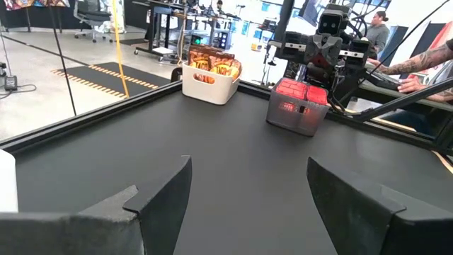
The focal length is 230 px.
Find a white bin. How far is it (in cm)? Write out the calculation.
Position in the image: (214, 93)
Opposite edges: (204, 101), (211, 72)
Span in the image = sqrt((211 - 204)**2 + (101 - 72)**2) = 30 px
Physical span ~ 7.1 cm
Depth = focal length * physical span / span in the image = 230 * 7.1 / 30 = 54.4 cm
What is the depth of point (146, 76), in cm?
312.5
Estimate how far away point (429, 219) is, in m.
0.051
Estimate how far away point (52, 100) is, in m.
2.145
